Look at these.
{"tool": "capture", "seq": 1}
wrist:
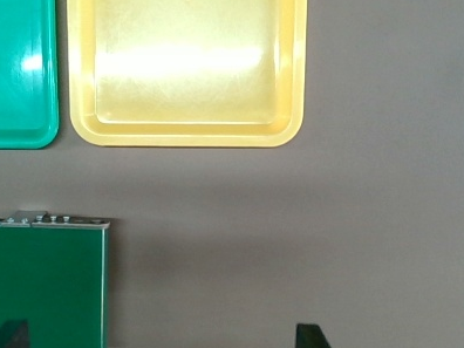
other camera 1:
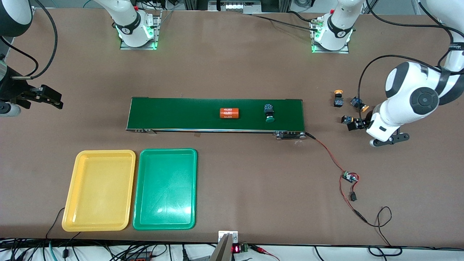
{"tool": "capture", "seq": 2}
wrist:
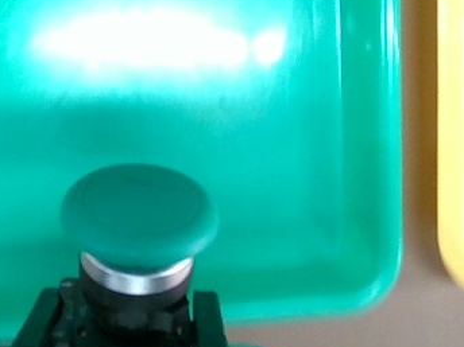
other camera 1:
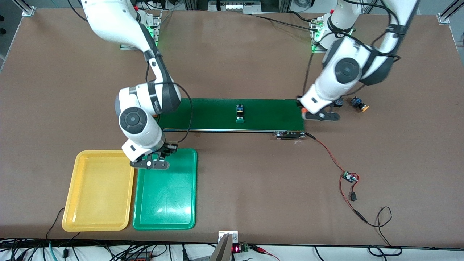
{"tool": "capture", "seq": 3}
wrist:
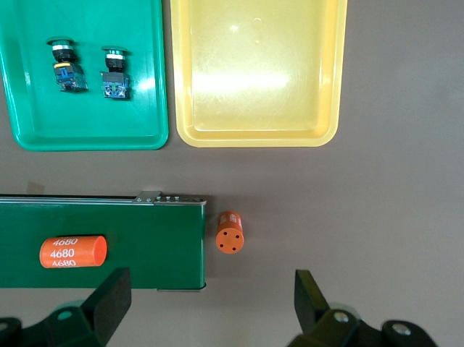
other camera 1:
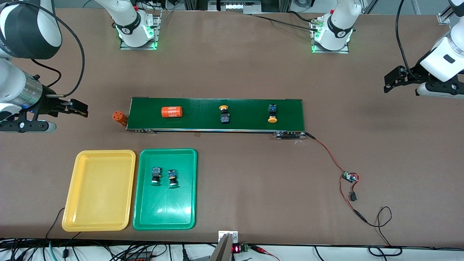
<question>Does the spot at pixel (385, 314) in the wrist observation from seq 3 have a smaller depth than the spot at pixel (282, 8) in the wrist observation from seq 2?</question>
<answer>Nope</answer>
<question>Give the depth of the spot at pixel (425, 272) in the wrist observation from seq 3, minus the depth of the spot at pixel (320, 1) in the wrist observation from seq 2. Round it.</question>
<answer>0.29 metres</answer>
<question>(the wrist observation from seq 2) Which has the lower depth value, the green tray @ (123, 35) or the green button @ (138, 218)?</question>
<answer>The green button</answer>
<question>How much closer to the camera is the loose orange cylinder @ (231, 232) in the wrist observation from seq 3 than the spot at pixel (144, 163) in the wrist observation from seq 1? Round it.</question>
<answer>0.09 metres</answer>
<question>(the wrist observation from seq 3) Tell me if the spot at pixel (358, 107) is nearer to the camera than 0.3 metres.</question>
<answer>Nope</answer>
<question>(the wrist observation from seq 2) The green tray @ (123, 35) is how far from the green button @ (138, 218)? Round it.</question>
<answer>0.14 metres</answer>
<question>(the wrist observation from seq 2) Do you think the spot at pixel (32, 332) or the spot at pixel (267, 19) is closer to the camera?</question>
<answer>The spot at pixel (32, 332)</answer>
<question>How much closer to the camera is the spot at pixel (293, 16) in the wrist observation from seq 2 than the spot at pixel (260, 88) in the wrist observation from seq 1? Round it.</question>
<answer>0.28 metres</answer>
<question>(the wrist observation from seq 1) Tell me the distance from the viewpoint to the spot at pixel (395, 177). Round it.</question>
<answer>0.57 metres</answer>
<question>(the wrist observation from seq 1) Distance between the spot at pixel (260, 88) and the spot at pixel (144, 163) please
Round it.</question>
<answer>0.16 metres</answer>
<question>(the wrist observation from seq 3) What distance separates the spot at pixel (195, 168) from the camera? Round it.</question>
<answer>0.50 metres</answer>
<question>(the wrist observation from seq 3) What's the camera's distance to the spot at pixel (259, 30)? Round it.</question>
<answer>0.45 metres</answer>
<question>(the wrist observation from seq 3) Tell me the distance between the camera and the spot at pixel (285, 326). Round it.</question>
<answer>0.57 metres</answer>
